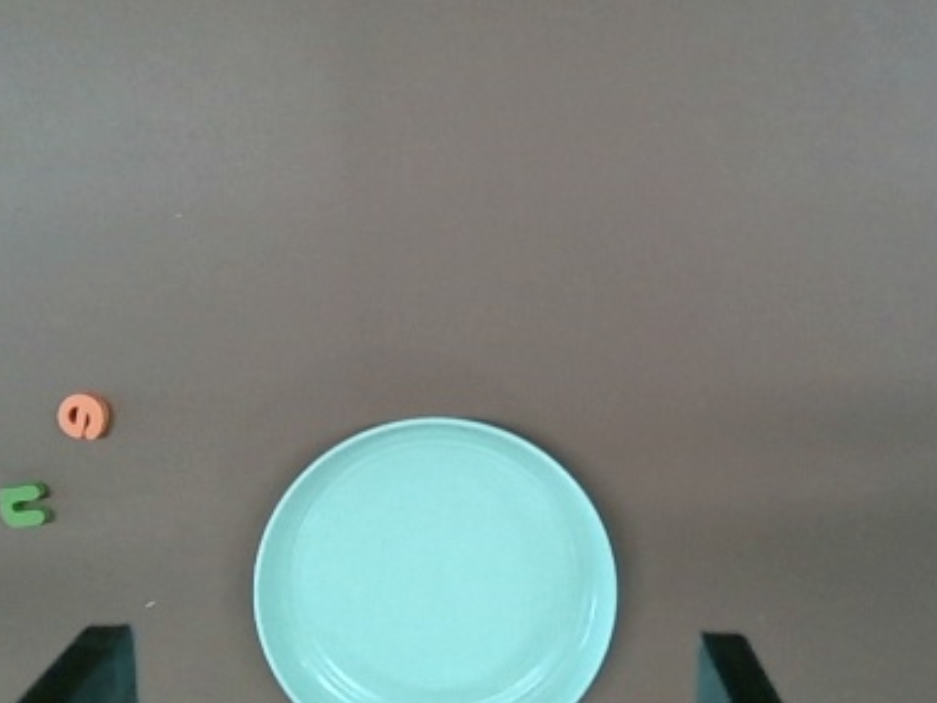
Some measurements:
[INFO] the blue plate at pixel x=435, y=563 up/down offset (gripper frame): Down by 5in.
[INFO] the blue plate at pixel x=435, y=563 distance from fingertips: 15in.
